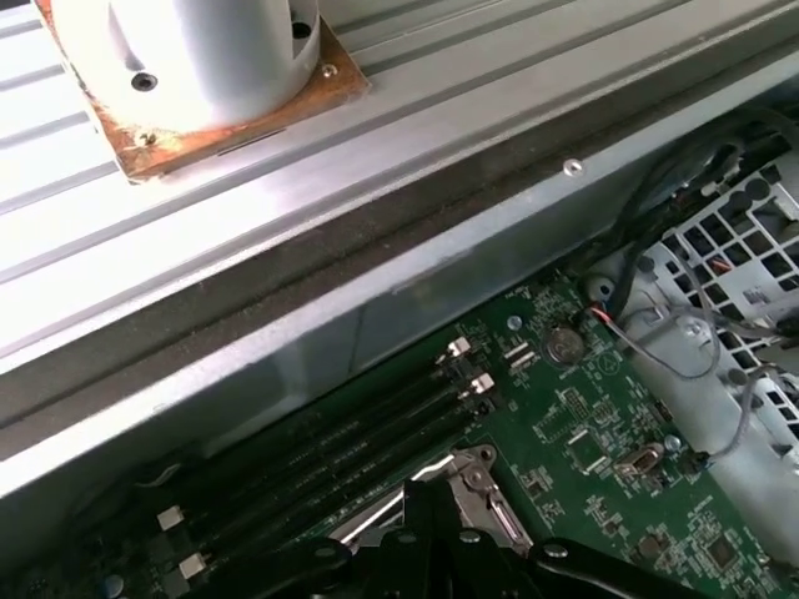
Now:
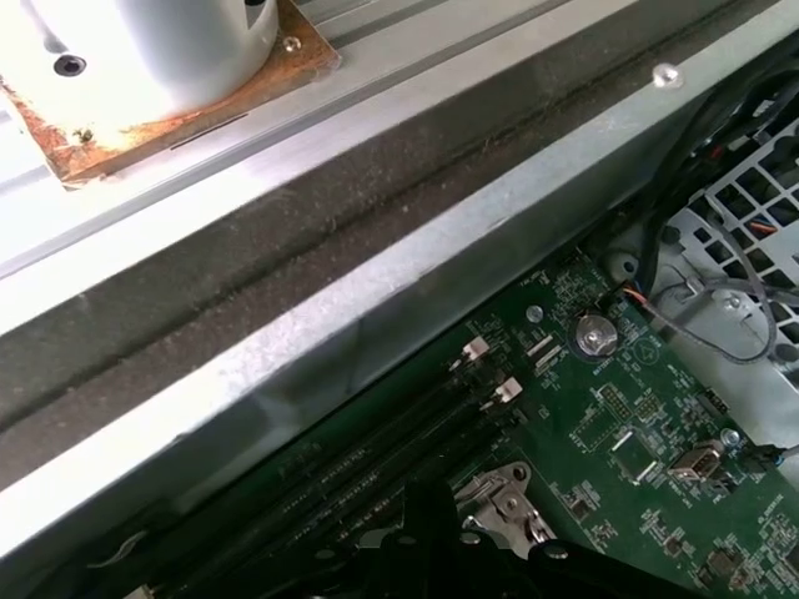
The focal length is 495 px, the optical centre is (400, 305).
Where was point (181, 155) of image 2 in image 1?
[227, 161]
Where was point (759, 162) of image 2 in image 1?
[718, 210]
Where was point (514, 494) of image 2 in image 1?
[480, 470]
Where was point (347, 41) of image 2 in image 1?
[379, 69]
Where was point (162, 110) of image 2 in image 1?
[215, 122]
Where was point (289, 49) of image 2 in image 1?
[326, 75]
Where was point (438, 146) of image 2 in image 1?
[412, 208]
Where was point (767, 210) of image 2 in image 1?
[723, 251]
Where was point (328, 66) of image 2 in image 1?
[359, 92]
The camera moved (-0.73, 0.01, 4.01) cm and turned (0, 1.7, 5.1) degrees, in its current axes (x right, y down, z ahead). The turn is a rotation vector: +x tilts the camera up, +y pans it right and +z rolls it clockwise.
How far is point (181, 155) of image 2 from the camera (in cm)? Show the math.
In image 1: (227, 161)
Lens distortion: small
Without the rotation = (227, 161) rotated by (0, -1.7, -5.1) degrees = (198, 176)
Disparity in y = 176 - 155 = 21 px
Pixels from centre = 176 - 305 = -129 px
Depth = (focal length * move down - pixels from centre * move ahead) / disparity = (495 * 0.01 - (-129) * 4.01) / 21 = (4.95 - (-517.29)) / 21 = 522.24 / 21 = 24.9 cm
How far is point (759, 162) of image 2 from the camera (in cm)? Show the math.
In image 1: (718, 210)
Lens distortion: small
Without the rotation = (718, 210) rotated by (0, -1.7, -5.1) degrees = (688, 185)
Disparity in x = 688 - 759 = -71 px
Pixels from centre = 688 - 400 = 288 px
Depth = (focal length * move right - pixels from centre * move ahead) / disparity = (495 * (-0.73) - 288 * 4.01) / (-71) = (-361.35 - 1154.88) / (-71) = -1516.23 / (-71) = 21.4 cm
